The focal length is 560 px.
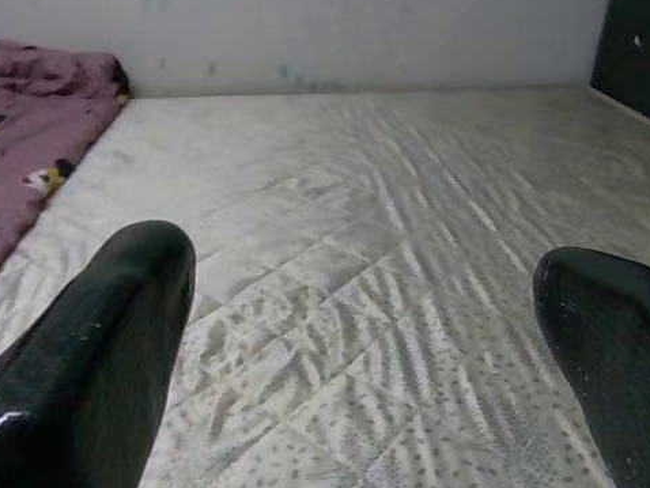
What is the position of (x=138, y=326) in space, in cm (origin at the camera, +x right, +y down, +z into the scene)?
(-2.5, 1.1, 7.6)

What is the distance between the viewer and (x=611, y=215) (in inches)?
35.75

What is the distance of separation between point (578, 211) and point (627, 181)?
0.180m

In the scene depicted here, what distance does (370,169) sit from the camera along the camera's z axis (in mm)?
1041

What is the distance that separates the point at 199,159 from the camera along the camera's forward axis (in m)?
1.073

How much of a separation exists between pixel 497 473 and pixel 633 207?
2.056 feet

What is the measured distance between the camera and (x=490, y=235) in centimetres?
84.8

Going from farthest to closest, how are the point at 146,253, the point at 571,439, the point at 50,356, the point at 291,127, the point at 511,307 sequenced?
1. the point at 291,127
2. the point at 511,307
3. the point at 571,439
4. the point at 146,253
5. the point at 50,356

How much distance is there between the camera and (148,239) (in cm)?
9.2

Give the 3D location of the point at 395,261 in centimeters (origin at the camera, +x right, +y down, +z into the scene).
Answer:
(9.9, 2.5, 78.8)

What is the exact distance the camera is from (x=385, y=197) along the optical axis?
0.947m

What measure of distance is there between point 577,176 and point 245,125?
69.3 centimetres

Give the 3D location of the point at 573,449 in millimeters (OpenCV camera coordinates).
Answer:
(234, 194, 524)

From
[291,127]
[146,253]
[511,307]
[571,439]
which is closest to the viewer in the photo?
[146,253]

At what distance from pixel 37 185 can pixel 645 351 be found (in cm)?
101.9

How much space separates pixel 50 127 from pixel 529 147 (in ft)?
3.220

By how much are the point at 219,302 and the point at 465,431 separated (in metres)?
0.338

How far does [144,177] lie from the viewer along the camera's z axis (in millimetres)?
1010

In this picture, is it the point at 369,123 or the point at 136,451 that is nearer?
the point at 136,451

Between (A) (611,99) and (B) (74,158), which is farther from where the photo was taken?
(A) (611,99)

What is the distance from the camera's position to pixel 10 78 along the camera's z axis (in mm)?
1270

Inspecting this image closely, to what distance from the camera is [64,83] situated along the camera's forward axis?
1261mm

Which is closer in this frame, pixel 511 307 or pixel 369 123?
pixel 511 307
